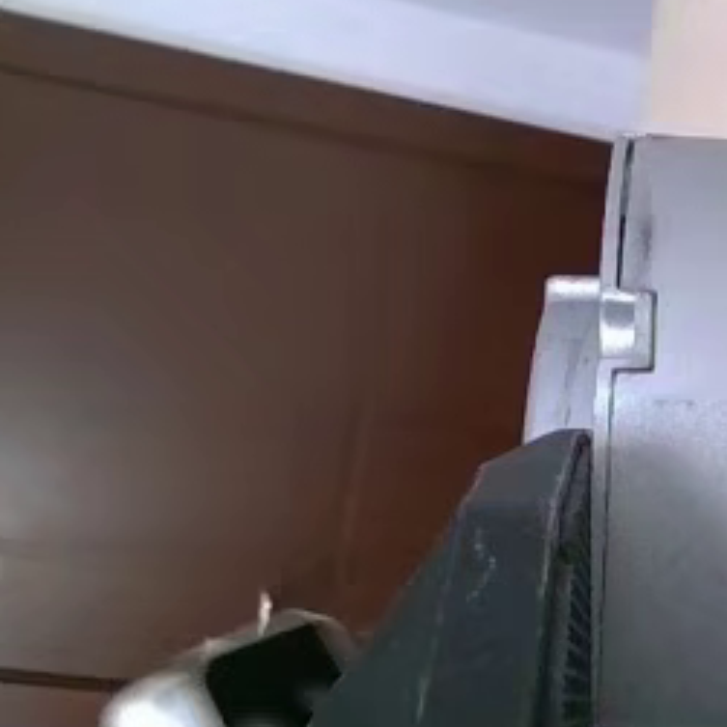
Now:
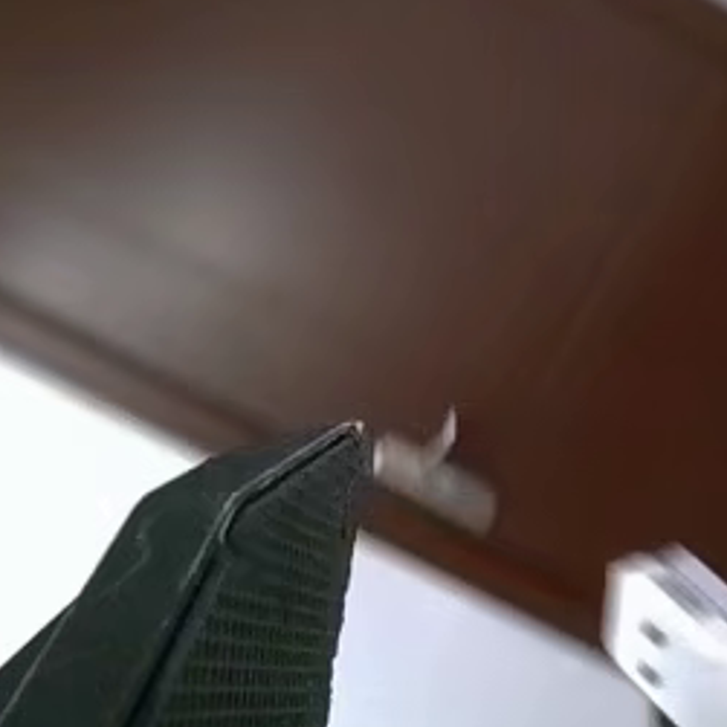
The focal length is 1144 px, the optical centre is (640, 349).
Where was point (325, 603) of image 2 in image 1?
on the gripper
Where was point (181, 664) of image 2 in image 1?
on the gripper
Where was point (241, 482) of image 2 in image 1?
on the gripper
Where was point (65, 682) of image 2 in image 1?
on the gripper
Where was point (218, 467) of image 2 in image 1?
on the gripper
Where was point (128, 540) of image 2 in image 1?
on the gripper
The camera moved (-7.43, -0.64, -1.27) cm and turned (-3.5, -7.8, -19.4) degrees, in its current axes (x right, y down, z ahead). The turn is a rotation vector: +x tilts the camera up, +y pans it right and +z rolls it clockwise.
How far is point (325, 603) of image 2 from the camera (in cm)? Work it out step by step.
In image 1: it moves with the camera, so can't triangulate
Depth by eye ≈ 9.2 cm
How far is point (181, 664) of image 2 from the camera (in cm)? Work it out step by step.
In image 1: it moves with the camera, so can't triangulate
Depth by eye ≈ 6.5 cm
